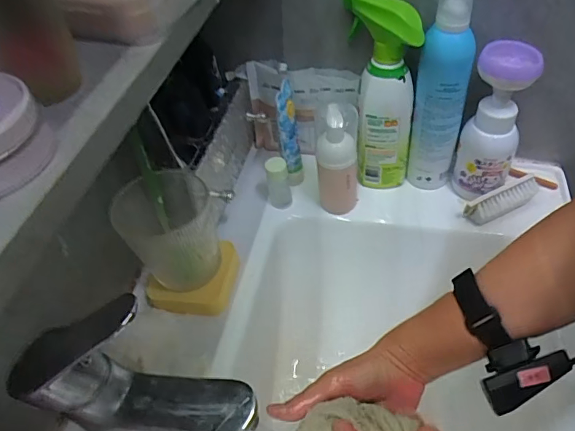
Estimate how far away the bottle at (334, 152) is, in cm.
54.6
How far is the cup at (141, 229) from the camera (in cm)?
46.6
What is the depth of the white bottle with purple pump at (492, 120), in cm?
54.1
